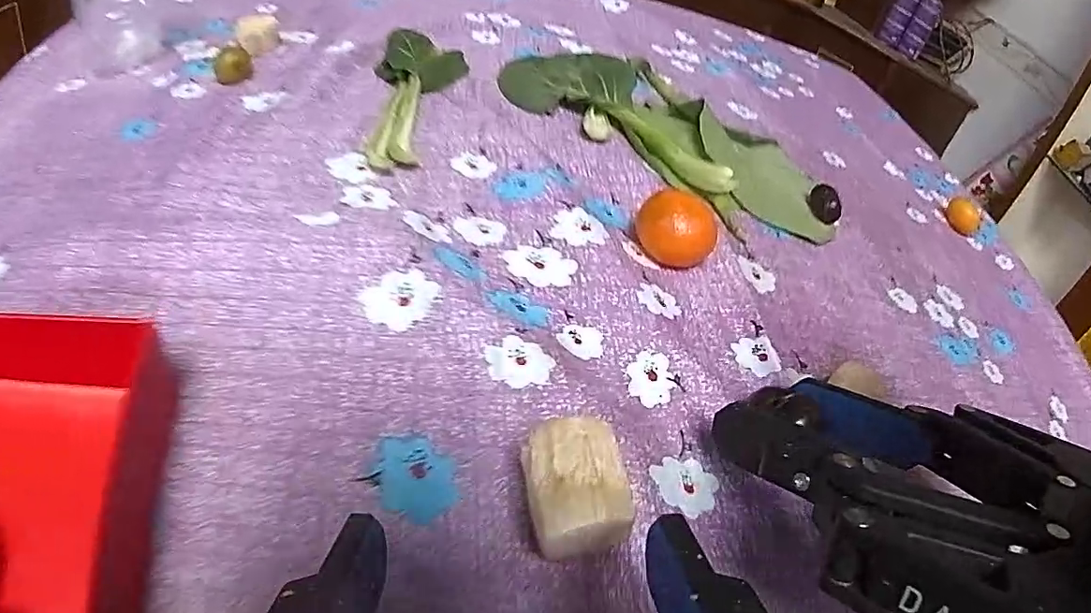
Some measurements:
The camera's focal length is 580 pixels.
For someone standing in front of the camera and facing it, is the beige chunk seen at [258, 34] to their left or right?
(A) right
(B) left
(A)
Assuming the beige chunk seen at [258, 34] and the pale sugarcane chunk seen at [576, 490] were identical in real size, which would cover fewer pixels, the pale sugarcane chunk seen at [576, 490] or the beige chunk seen at [258, 34]?
(A) the pale sugarcane chunk
(B) the beige chunk
(B)
Suppose a laser rangefinder on the camera measures both. Which reflection returns later, the beige chunk seen at [258, 34] or the pale sugarcane chunk seen at [576, 490]?
(A) the beige chunk
(B) the pale sugarcane chunk
(A)
If paint floods the photo upward from the bottom, does the beige chunk seen at [258, 34] stay clear of it longer than the pale sugarcane chunk seen at [576, 490]?
(A) yes
(B) no
(A)
Is it accurate to tell a viewer of this photo that the pale sugarcane chunk seen at [576, 490] sits on the right side of the beige chunk seen at [258, 34]?
(A) yes
(B) no
(A)
